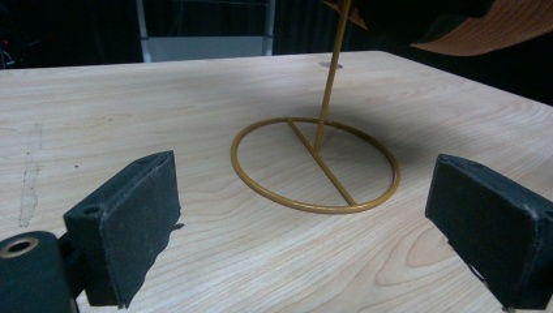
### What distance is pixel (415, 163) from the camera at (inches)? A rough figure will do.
11 inches, roughly.

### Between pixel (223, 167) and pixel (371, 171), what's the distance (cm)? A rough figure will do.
Around 14 centimeters.

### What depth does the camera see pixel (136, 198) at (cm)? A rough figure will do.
Somewhere near 7 centimeters.

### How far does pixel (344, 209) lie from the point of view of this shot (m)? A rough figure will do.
Estimated at 0.21 meters.

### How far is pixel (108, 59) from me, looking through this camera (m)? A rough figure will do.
Somewhere near 1.57 meters.

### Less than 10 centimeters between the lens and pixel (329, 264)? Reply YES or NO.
NO

